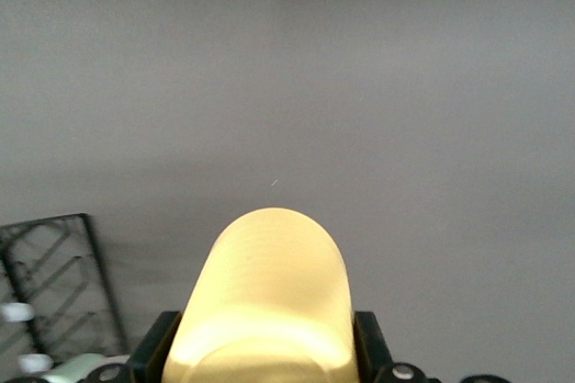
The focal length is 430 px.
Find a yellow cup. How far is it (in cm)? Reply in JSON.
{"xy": [260, 372], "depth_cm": 12.5}
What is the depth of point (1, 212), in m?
0.564
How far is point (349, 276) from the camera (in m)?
0.580
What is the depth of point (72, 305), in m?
0.605
